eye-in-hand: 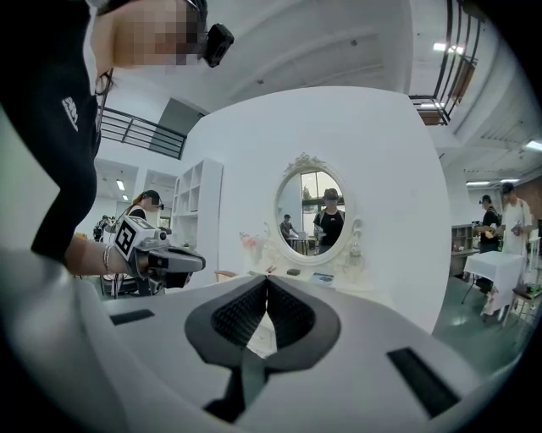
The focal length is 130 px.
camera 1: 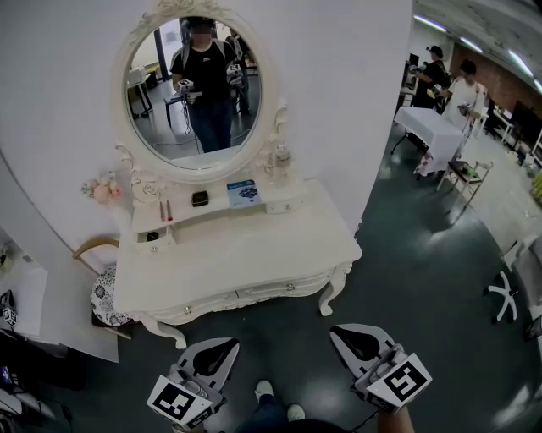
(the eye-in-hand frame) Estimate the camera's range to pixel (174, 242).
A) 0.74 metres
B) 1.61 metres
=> B
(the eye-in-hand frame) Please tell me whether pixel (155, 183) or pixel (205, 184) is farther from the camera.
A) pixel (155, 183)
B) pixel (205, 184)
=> A
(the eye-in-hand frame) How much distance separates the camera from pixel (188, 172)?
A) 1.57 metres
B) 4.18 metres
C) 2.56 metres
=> A
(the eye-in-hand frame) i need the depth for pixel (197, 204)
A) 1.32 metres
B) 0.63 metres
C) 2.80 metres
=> A
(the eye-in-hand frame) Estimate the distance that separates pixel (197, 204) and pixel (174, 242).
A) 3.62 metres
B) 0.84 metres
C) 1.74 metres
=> B
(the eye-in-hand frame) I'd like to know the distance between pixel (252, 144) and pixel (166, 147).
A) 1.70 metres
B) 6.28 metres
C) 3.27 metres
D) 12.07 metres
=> C
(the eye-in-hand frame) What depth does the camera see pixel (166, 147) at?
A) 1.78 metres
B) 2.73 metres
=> B
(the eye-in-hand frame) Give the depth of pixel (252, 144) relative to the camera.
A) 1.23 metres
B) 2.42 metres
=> A
